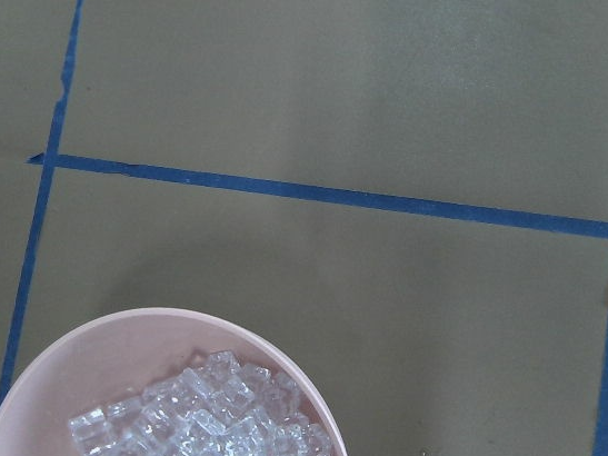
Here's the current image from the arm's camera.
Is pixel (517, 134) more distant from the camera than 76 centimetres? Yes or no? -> No.
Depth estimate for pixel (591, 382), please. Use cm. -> 30.7 centimetres.
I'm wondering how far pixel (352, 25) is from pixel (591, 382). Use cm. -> 28.0 centimetres.
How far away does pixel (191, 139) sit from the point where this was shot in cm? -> 37.5 centimetres.
